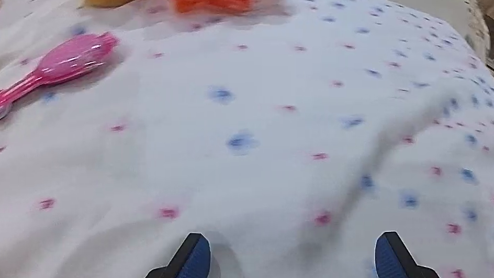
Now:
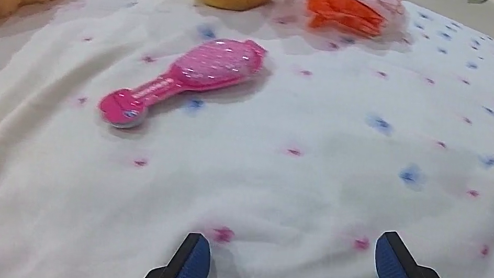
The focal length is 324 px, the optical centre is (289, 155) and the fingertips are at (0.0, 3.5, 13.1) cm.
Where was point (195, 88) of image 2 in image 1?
[49, 81]
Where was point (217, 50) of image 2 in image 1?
[72, 45]
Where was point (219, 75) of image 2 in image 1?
[66, 68]
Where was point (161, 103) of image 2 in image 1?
[23, 98]
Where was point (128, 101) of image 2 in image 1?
out of view
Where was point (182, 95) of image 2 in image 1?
[40, 88]
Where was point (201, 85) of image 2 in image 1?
[53, 78]
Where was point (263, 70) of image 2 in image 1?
[114, 58]
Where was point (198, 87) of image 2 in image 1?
[51, 80]
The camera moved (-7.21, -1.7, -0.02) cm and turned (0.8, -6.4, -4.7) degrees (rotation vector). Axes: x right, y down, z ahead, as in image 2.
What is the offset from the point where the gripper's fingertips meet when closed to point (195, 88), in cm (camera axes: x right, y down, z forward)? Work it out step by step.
In image 1: (49, 81)
Lens distortion: too large to triangulate
Depth by eye ≈ 16.9 cm
Right of the camera ≈ -5.1 cm
Down from the camera ≈ -3.7 cm
Offset = (right, down, depth) − fingertips = (-5.1, -3.7, 16.9) − (0.0, 3.5, 13.1) = (-5.1, -7.2, 3.8) cm
Between the fingers? no
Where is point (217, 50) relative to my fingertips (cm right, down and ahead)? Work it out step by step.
In image 1: (72, 45)
Lens distortion: too large to triangulate
Depth by eye ≈ 18.4 cm
Right of the camera ≈ -4.3 cm
Down from the camera ≈ -6.3 cm
Offset = (right, down, depth) − fingertips = (-4.3, -6.3, 18.4) − (0.0, 3.5, 13.1) = (-4.3, -9.8, 5.3) cm
Between the fingers? no
